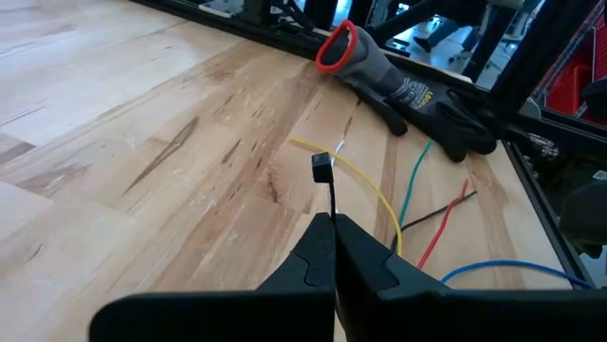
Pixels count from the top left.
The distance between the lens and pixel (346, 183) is 24.0 cm.
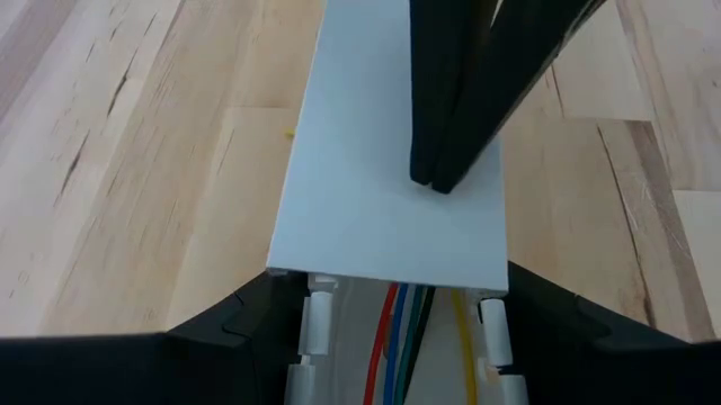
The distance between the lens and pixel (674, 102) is 13.3 cm.
